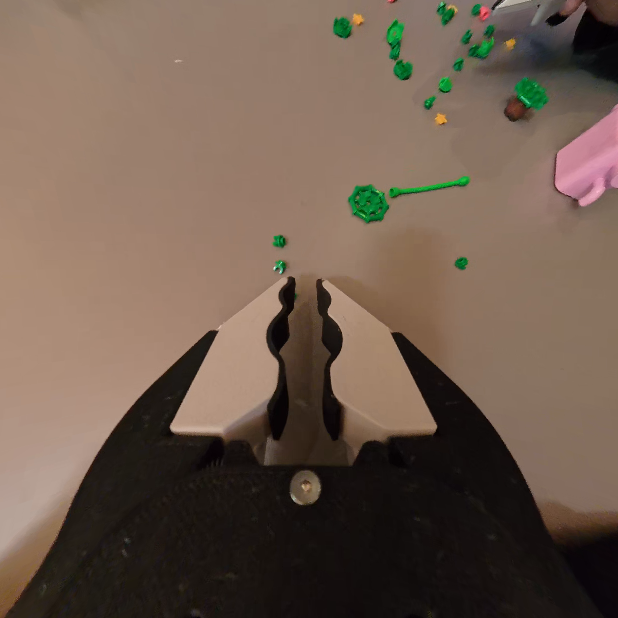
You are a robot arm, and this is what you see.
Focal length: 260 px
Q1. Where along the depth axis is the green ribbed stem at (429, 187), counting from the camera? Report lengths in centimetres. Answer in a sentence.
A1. Along the camera's viewing axis, the green ribbed stem at (429, 187) is 20.1 cm out.

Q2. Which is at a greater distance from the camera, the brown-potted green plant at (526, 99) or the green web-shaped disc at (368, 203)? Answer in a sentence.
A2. Of the brown-potted green plant at (526, 99) and the green web-shaped disc at (368, 203), the one sitting further away is the brown-potted green plant.

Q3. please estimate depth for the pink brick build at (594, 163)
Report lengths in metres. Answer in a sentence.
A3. Along the camera's viewing axis, the pink brick build at (594, 163) is 0.201 m out.

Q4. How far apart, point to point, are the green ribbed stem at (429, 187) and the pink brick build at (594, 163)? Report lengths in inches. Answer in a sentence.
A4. The estimated distance from the pink brick build at (594, 163) to the green ribbed stem at (429, 187) is 5.1 in.

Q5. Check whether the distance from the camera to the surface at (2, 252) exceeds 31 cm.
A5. Nope

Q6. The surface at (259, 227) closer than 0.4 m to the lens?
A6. Yep

